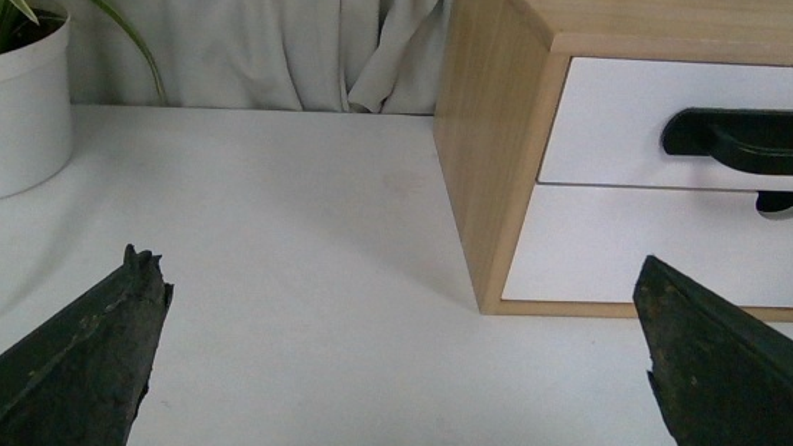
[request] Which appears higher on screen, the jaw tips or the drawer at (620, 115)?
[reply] In the camera image, the drawer at (620, 115) appears higher than the jaw tips.
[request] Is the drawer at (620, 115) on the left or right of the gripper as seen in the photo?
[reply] Going by the photo, right.
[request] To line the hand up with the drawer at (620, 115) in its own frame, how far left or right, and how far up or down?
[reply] It's 14.5 cm to the right and 6.3 cm down.
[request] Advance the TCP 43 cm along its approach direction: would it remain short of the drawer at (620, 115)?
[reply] No
